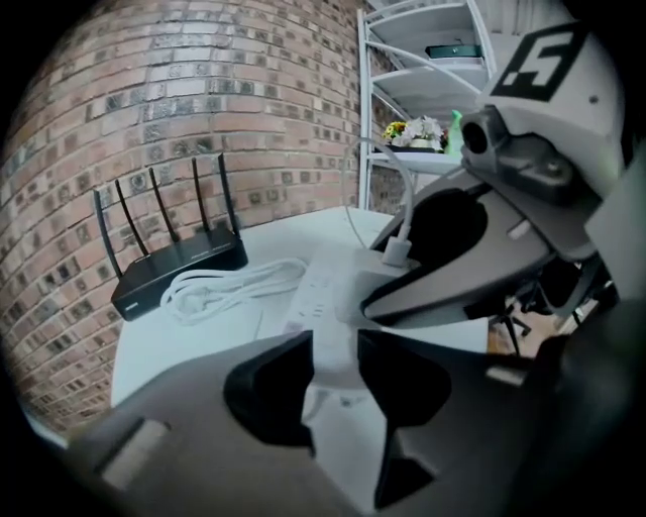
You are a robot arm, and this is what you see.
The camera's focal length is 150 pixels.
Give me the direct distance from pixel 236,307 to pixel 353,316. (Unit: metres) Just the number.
0.148

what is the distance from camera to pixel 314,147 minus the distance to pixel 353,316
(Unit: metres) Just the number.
0.410

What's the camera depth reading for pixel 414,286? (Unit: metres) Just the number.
0.067

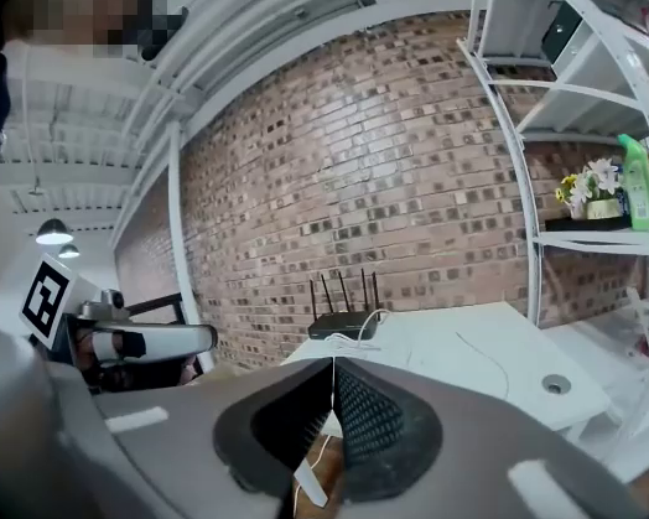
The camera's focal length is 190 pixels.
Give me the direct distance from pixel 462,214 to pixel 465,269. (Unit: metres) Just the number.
0.219

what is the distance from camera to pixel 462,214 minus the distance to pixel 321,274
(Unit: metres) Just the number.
-0.304

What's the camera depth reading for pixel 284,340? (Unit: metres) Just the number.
1.079

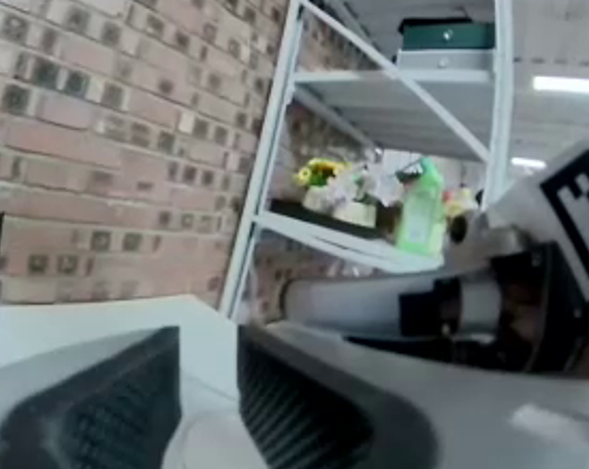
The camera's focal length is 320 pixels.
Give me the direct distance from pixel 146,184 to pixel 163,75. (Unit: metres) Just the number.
0.247

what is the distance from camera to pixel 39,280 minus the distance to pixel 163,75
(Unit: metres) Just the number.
-0.096

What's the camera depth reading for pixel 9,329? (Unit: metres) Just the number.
0.397

